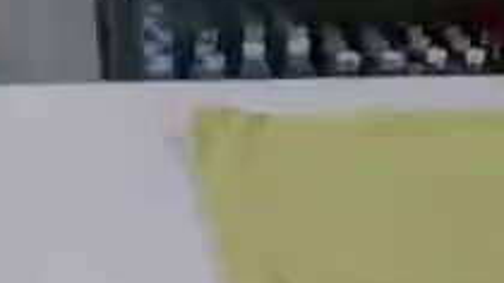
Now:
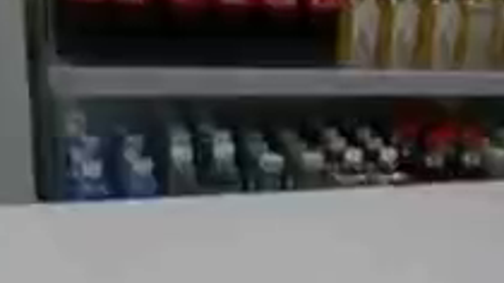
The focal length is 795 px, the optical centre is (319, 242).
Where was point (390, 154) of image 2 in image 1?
[477, 56]
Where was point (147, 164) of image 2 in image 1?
[219, 60]
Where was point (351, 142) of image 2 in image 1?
[436, 42]
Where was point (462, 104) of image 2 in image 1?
out of view
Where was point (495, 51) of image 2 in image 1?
out of view
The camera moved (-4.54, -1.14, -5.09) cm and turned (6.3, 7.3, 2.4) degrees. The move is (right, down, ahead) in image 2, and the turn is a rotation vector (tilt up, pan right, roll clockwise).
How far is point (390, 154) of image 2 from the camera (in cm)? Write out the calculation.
In image 1: (477, 56)
Lens distortion: small
With the camera's turn undone = (477, 56) rotated by (-6.3, -7.3, -2.4) degrees = (366, 144)
Shift in x = 366 − 390 = -24 px
Pixels from centre = 366 − 319 = 47 px
Depth = (focal length × move right − pixels from centre × move ahead) / shift = (795 × (-4.54) − 47 × (-5.09)) / (-24) = (-3609.3 − (-239.23)) / (-24) = -3370.07 / (-24) = 140.4 cm
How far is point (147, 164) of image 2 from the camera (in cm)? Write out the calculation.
In image 1: (219, 60)
Lens distortion: small
With the camera's turn undone = (219, 60) rotated by (-6.3, -7.3, -2.4) degrees = (111, 153)
Shift in x = 111 − 147 = -36 px
Pixels from centre = 111 − 319 = -208 px
Depth = (focal length × move right − pixels from centre × move ahead) / shift = (795 × (-4.54) − (-208) × (-5.09)) / (-36) = (-3609.3 − 1058.72) / (-36) = -4668.02 / (-36) = 129.7 cm
